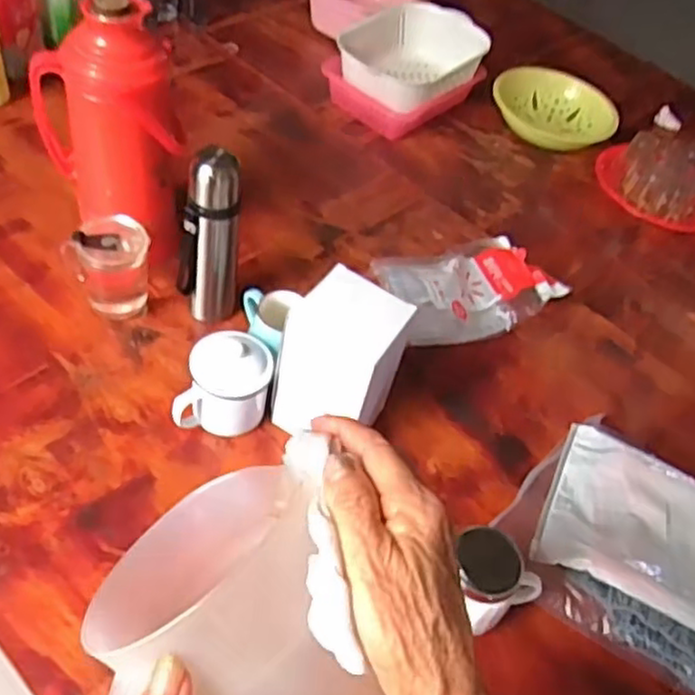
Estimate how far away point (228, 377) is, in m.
0.810
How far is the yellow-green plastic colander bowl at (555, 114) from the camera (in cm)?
146.9
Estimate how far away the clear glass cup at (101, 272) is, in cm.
94.6
